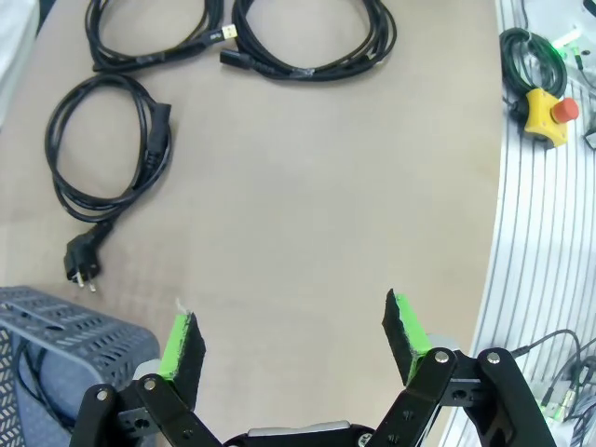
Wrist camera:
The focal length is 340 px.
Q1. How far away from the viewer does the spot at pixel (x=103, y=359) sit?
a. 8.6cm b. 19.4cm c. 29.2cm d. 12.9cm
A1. b

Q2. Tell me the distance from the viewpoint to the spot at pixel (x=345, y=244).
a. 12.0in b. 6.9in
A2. a

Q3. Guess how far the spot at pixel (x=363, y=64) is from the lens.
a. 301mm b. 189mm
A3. a

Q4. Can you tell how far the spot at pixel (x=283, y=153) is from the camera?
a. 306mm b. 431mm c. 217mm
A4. a

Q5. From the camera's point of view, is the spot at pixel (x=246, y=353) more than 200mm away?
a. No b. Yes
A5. b

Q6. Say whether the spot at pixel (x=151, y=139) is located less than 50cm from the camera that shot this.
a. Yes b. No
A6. a

